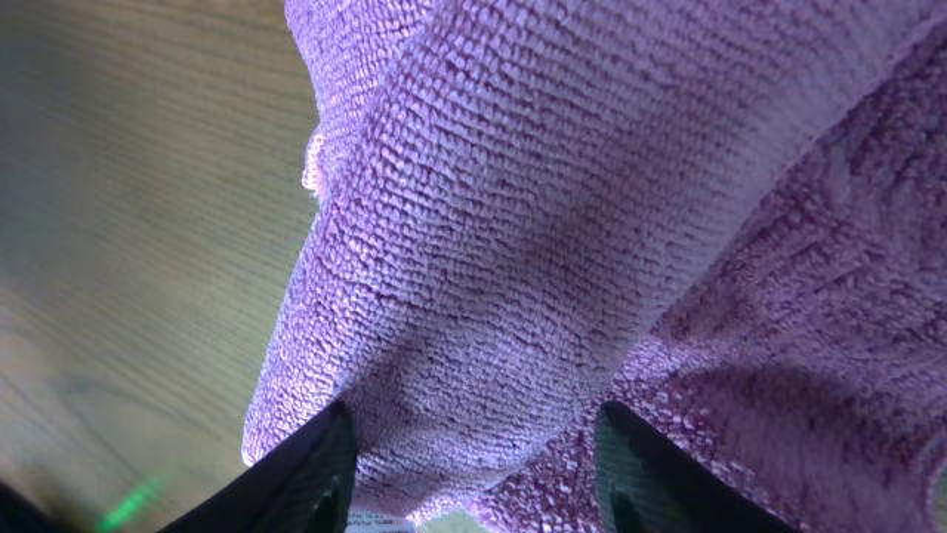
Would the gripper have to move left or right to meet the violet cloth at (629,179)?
right
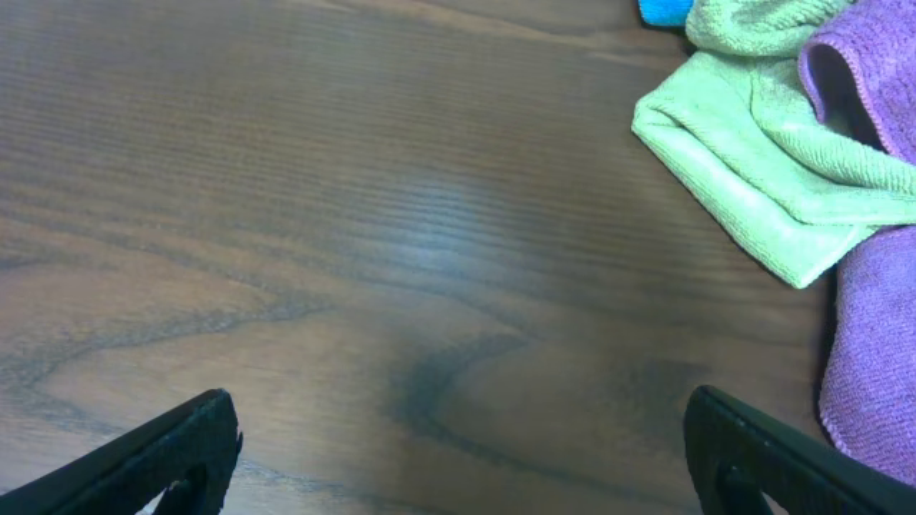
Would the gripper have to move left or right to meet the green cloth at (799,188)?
right
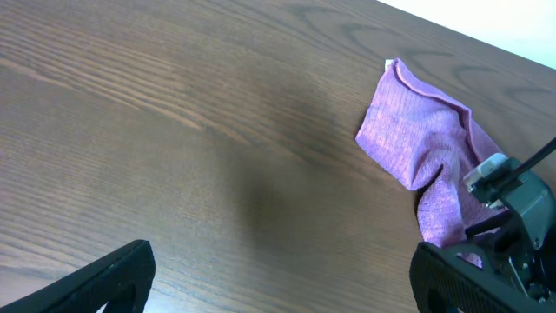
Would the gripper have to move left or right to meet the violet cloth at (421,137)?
right
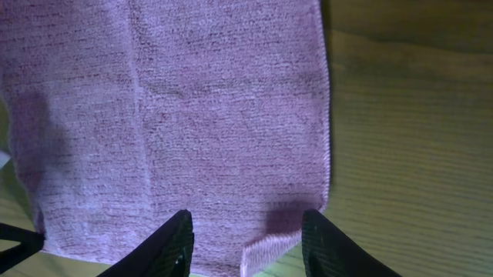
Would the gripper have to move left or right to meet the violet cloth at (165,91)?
left
